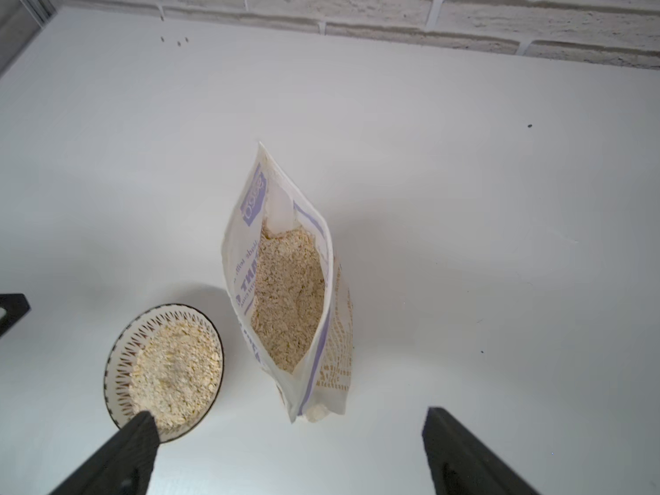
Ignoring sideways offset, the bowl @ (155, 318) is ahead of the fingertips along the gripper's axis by 19 centimetres.
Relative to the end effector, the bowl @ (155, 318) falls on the left.
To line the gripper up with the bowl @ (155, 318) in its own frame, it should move 15 centimetres left and 10 centimetres down.
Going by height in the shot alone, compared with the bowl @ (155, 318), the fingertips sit lower.
